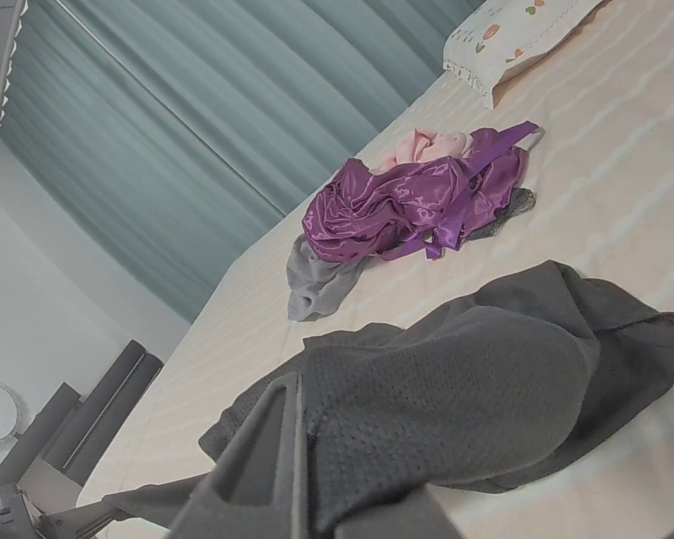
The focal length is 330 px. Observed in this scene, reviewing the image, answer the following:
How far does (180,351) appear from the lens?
1.250 meters

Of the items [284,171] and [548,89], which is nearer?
[548,89]

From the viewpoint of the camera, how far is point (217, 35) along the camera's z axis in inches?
53.06

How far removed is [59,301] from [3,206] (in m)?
0.973

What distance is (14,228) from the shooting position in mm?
1961

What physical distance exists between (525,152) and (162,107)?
1985 mm

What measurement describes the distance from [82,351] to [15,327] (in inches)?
24.04

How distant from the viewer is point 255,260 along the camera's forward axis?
1421 millimetres

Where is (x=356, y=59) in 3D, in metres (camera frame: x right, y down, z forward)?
(0.112, -0.995, 1.364)

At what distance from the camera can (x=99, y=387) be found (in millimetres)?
2097

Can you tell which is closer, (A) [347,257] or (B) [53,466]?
(A) [347,257]

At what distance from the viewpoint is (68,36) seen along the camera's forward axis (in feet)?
4.476

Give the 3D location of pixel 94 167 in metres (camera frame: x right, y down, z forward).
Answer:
(-1.846, -0.720, 2.006)

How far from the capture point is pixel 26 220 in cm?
204.0

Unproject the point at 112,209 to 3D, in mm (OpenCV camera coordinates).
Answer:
(-1802, -425, 2230)

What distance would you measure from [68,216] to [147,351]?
4.678 ft

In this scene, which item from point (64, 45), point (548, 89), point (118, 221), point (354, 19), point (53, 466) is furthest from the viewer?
point (118, 221)

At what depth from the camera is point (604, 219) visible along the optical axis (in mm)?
252

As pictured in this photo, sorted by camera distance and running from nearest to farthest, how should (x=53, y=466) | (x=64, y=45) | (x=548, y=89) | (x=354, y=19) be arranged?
(x=548, y=89), (x=354, y=19), (x=64, y=45), (x=53, y=466)

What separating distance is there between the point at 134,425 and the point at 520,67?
147.9cm

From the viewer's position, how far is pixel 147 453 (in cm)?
70.4

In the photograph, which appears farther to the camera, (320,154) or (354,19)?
(320,154)

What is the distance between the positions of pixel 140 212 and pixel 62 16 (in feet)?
5.062
